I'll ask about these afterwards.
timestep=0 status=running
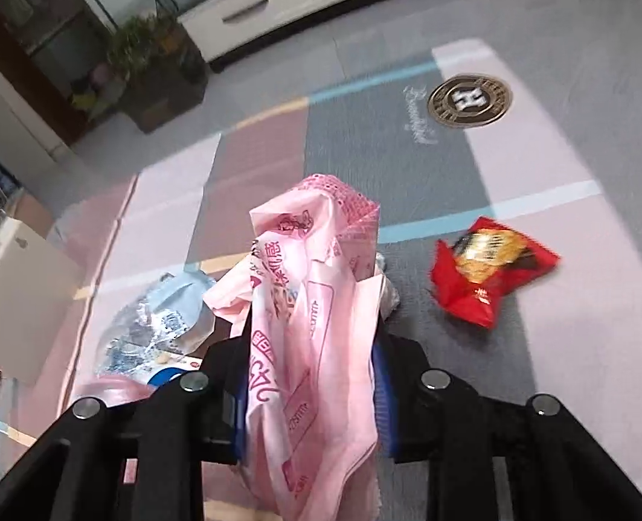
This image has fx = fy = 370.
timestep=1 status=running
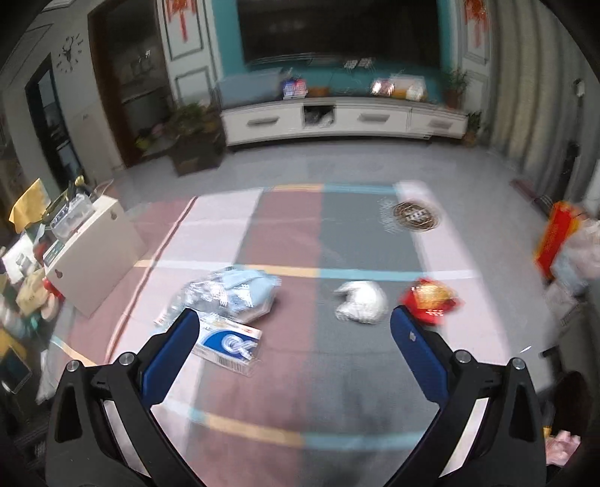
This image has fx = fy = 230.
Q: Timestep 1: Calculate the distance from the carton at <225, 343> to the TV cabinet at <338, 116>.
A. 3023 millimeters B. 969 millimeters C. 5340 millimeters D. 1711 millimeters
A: D
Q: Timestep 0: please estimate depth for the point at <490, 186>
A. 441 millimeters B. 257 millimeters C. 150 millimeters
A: B
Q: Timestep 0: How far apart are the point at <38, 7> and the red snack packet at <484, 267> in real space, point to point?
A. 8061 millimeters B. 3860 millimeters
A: B
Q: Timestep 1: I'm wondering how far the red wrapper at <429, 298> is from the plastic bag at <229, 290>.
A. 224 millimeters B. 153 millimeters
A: A
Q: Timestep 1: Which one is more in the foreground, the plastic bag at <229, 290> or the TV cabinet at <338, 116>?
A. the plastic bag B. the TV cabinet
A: A
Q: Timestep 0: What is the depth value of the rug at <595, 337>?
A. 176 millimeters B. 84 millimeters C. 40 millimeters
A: A
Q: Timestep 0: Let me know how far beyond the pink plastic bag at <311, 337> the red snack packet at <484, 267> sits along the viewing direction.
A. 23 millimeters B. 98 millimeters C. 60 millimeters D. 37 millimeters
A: B
